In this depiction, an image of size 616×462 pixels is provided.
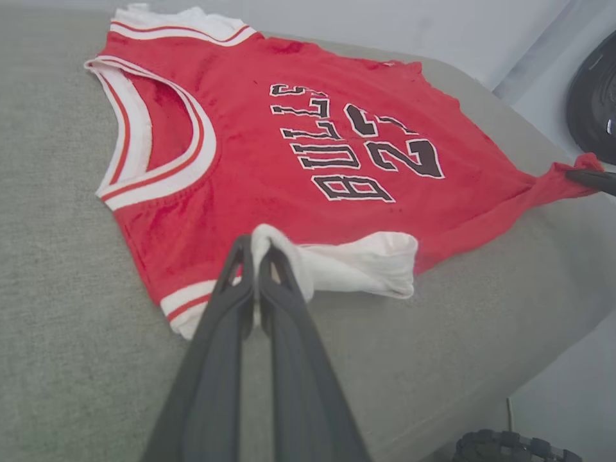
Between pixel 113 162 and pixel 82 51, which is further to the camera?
pixel 82 51

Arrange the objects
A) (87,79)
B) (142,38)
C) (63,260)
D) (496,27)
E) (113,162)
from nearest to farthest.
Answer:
1. (63,260)
2. (113,162)
3. (87,79)
4. (142,38)
5. (496,27)

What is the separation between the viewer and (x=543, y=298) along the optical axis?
1.027ft

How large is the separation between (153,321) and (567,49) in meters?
1.28

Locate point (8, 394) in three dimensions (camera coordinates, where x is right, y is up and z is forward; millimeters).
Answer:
(-131, -73, 120)

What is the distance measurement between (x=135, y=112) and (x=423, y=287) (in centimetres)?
25.9

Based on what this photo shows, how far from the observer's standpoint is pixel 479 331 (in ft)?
0.85

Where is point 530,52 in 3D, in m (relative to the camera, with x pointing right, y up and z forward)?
(0.699, 0.561, 1.017)

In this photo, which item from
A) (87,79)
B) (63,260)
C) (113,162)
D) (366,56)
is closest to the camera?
(63,260)

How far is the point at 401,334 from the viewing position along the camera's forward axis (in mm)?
225

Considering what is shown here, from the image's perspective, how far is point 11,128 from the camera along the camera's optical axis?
179 millimetres

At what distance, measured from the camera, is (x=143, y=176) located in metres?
0.19

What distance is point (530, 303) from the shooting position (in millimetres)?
302

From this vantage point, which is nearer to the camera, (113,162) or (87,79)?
(113,162)

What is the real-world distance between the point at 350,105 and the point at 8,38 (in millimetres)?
331

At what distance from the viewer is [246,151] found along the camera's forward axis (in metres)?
0.25

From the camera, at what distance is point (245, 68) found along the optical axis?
1.063ft

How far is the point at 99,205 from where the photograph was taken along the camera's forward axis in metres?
0.17

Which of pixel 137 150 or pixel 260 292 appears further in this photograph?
pixel 137 150

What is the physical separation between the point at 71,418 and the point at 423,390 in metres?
0.20

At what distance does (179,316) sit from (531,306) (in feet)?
0.99

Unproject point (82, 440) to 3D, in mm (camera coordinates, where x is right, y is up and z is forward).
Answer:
(-99, -93, 126)

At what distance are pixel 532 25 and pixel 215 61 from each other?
1065mm
